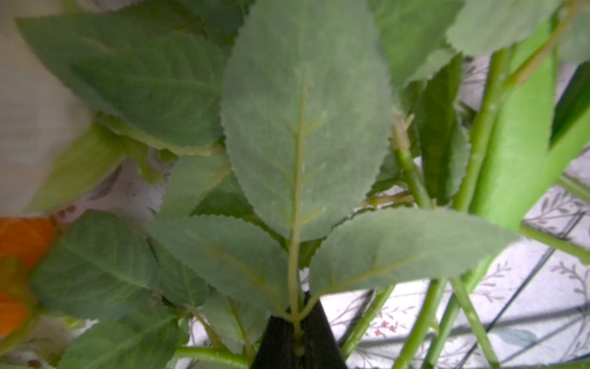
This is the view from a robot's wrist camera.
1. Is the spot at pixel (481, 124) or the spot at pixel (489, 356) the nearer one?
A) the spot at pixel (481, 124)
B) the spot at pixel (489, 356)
A
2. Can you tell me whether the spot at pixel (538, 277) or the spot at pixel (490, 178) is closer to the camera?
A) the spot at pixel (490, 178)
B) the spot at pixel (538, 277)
A
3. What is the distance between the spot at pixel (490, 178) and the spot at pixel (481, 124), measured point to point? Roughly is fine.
19 millimeters.
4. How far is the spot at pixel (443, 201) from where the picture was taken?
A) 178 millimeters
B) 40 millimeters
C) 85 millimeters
C
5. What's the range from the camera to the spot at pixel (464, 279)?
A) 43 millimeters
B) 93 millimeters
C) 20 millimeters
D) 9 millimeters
B
